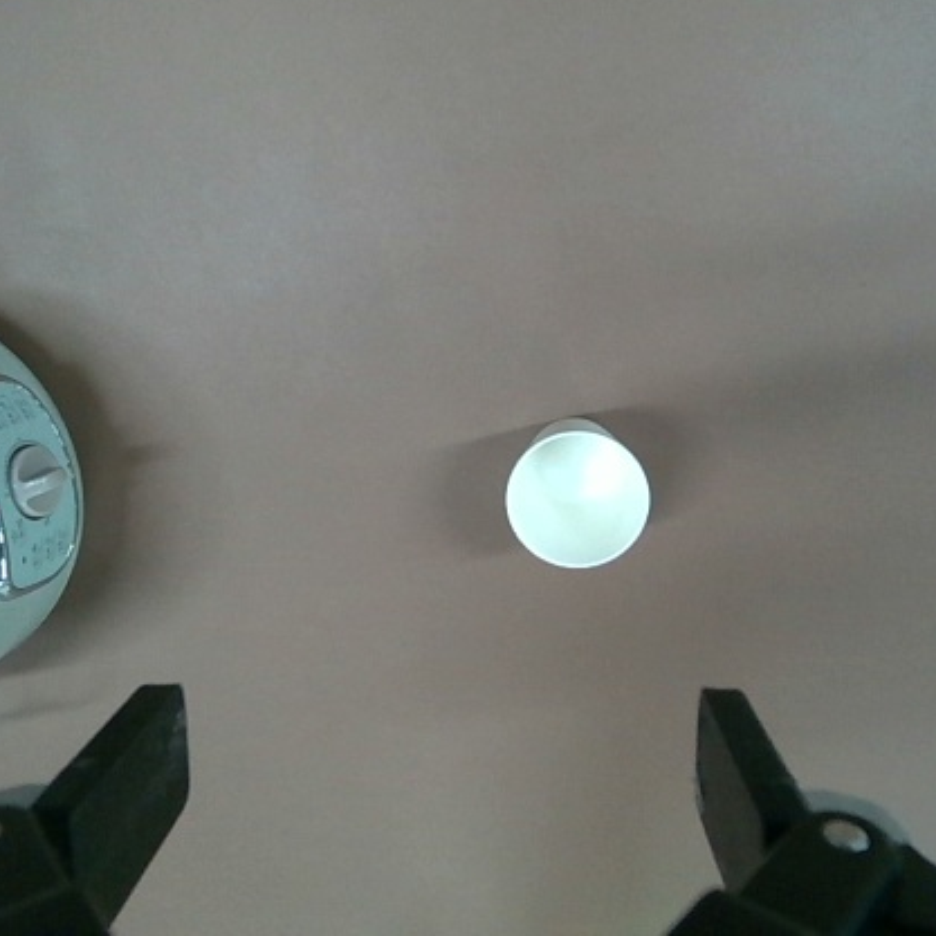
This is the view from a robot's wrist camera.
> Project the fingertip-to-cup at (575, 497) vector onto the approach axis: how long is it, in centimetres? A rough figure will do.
approximately 34 centimeters
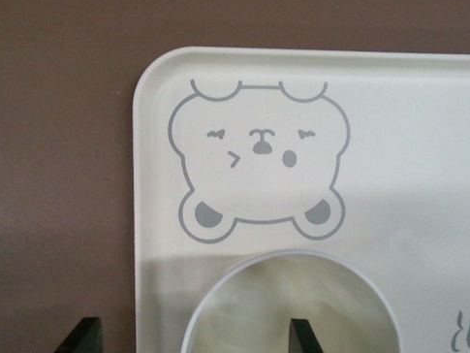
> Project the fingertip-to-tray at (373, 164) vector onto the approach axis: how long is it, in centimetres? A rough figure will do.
approximately 6 centimeters
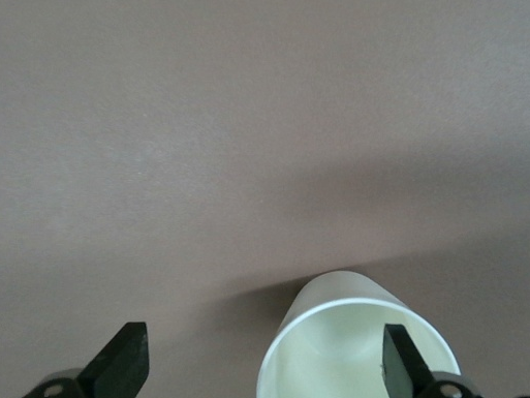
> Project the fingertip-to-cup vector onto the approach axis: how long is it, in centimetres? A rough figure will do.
approximately 4 centimeters
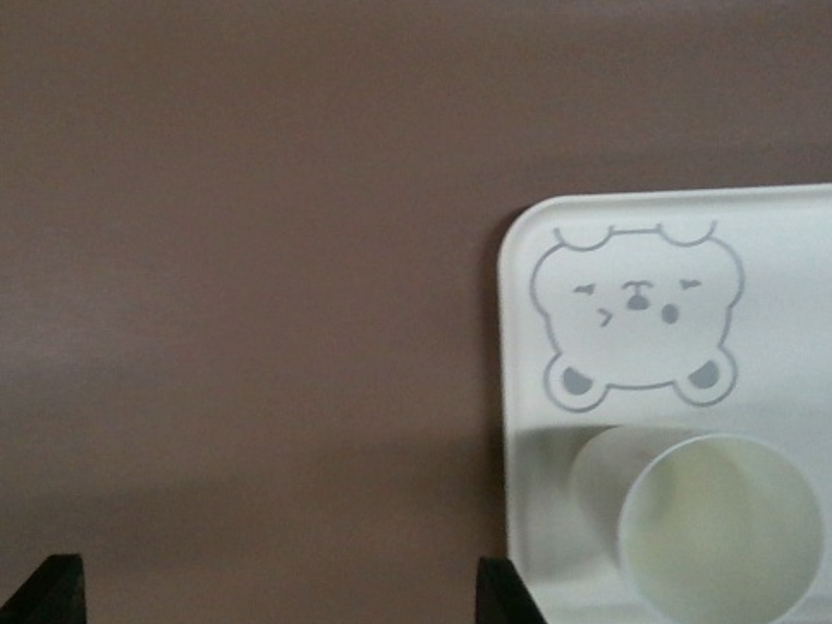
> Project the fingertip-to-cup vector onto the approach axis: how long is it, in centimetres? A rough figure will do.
approximately 15 centimeters
